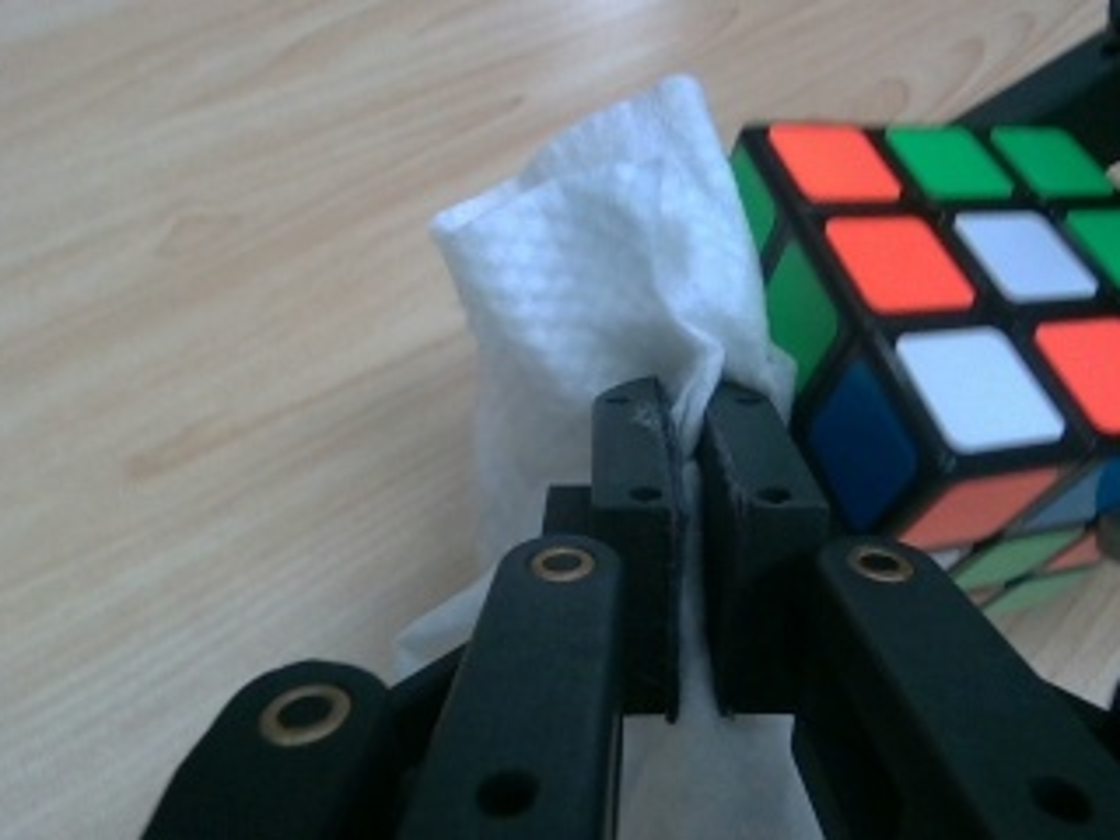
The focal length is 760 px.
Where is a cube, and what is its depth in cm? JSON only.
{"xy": [1034, 369], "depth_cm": 8.1}
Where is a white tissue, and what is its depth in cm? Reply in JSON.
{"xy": [603, 264], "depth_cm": 9.1}
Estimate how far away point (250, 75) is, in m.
0.227
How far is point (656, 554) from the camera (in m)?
0.072
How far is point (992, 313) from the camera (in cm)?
8.5
